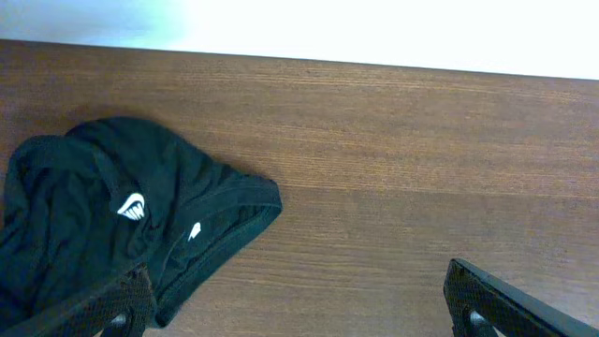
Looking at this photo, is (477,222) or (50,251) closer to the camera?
(50,251)

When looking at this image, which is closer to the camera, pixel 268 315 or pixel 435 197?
pixel 268 315

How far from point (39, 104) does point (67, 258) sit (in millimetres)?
172

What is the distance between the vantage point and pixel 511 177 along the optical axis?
0.341m

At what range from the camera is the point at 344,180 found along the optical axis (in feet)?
1.080

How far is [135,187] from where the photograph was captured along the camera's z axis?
28.5cm

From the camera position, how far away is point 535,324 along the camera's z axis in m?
0.060

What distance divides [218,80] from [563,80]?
412mm

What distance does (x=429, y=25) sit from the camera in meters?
0.283

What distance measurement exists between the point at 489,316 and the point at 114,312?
95 mm

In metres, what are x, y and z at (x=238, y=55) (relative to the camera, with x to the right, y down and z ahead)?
(-0.071, -0.129, 0.345)

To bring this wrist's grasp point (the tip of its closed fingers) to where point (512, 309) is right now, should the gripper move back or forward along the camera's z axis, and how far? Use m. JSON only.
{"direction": "back", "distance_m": 0.029}

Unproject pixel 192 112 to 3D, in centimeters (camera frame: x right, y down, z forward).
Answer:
(-11.8, -6.1, 33.2)

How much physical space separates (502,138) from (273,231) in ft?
0.922

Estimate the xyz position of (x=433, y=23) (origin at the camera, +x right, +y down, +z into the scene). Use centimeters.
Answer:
(12.5, -13.5, 28.1)

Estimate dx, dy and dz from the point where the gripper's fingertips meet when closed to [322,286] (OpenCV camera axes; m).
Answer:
(0.024, 0.087, 0.215)

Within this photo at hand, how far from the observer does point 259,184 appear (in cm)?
30.4

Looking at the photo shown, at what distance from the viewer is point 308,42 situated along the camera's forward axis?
32.0cm

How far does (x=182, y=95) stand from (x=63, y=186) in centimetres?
14.4

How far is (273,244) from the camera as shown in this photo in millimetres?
315

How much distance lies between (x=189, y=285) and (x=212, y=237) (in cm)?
5.2

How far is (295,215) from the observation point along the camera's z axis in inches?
12.62

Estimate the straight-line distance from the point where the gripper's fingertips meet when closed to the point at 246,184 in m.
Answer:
0.212

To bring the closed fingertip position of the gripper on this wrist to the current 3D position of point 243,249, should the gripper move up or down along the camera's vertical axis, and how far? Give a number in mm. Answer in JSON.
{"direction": "down", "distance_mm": 49}
